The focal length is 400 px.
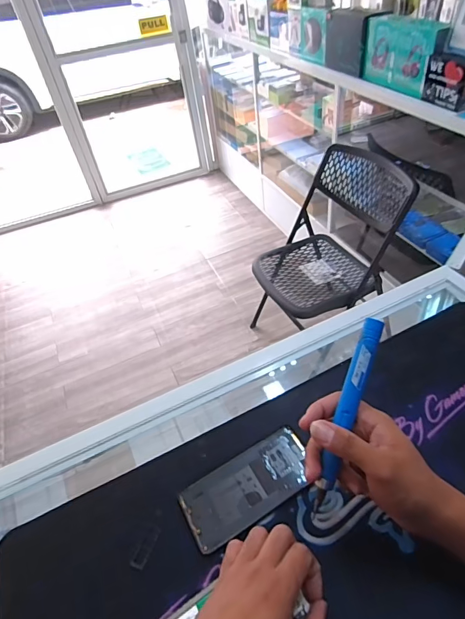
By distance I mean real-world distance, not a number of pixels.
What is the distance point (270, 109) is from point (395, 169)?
1.099 metres

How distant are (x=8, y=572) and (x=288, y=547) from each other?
0.947 feet

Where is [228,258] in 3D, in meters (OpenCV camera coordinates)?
(-0.022, -0.307, 2.335)

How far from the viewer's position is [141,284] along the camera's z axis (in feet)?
7.466

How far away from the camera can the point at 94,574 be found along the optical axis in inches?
16.69

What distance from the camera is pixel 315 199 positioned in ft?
6.538

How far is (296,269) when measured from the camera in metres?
1.641

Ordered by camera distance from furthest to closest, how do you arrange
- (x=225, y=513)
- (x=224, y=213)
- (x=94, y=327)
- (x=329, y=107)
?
(x=224, y=213), (x=94, y=327), (x=329, y=107), (x=225, y=513)

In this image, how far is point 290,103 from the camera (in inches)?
77.78

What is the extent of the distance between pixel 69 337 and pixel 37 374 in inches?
8.59

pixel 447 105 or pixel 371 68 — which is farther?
pixel 371 68

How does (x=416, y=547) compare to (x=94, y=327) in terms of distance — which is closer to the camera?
(x=416, y=547)

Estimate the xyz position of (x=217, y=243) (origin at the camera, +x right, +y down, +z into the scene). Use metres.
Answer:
(-0.088, -0.409, 2.420)

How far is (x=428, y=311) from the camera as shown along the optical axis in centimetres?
70.3

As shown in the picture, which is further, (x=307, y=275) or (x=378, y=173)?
(x=307, y=275)

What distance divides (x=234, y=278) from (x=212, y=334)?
40.2 centimetres

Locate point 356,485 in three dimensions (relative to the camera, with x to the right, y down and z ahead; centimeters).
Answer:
(11.2, 15.9, 37.1)

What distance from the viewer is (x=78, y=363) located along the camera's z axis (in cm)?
194.3

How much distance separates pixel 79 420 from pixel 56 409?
133mm

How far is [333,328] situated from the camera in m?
0.594

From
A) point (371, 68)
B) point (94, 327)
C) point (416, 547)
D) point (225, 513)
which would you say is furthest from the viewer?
point (94, 327)

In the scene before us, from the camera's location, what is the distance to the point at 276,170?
2.285 m

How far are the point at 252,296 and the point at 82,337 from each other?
874 mm
